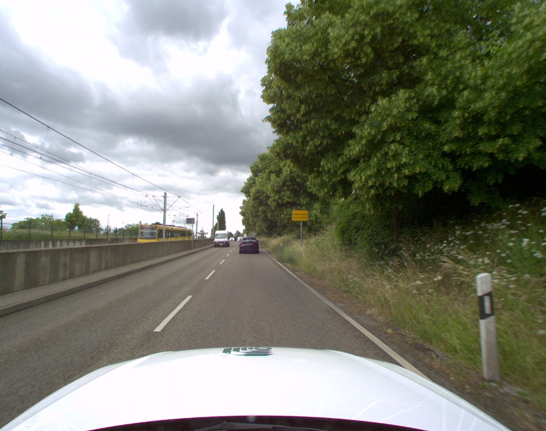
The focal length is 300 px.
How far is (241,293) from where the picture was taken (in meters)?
7.78

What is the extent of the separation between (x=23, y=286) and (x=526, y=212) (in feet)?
41.2

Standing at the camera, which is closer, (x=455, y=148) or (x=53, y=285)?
(x=455, y=148)

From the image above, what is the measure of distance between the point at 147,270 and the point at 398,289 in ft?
36.1

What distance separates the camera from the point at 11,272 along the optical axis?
681 cm

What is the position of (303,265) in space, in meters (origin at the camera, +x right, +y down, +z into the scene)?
(1.30, 2.25, 13.60)

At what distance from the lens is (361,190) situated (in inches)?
302

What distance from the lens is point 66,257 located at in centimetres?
916

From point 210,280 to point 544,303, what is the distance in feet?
27.1

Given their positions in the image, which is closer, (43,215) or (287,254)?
(287,254)

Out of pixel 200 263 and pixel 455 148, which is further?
pixel 200 263

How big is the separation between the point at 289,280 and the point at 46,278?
7.56 meters

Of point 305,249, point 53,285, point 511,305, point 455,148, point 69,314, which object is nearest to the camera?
point 511,305

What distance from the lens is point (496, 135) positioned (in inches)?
266

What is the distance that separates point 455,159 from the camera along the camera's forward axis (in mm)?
7161

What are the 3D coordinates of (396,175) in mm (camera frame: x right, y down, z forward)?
(2707, -863, 7086)

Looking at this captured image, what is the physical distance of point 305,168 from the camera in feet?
35.6

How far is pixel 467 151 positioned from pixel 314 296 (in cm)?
459

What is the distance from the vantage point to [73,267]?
31.1 feet

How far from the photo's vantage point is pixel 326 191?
9.35 meters

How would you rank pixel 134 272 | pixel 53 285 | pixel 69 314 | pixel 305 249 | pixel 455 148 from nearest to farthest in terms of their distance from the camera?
1. pixel 69 314
2. pixel 455 148
3. pixel 53 285
4. pixel 134 272
5. pixel 305 249

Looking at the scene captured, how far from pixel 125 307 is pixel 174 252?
720 inches

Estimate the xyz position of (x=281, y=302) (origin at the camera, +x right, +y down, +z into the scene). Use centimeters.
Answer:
(16, 196, 675)
